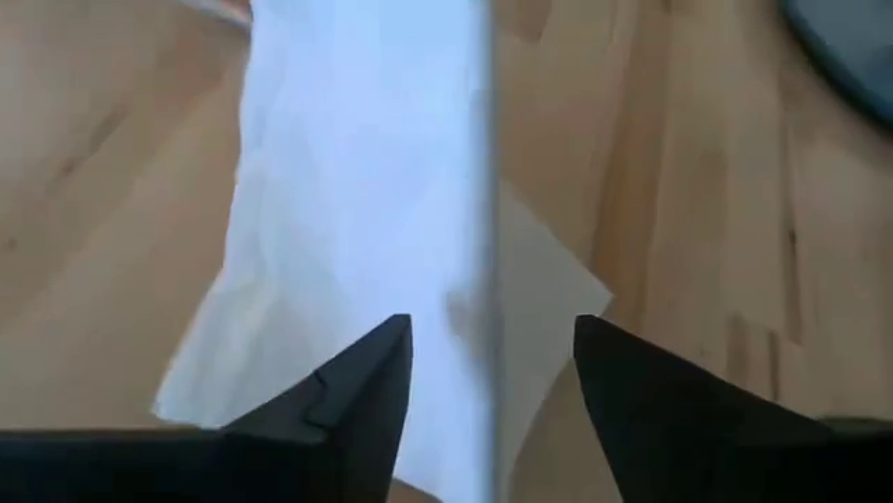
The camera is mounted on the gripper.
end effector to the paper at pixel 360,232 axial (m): 0.08
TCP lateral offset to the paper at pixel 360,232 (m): left: 0.05
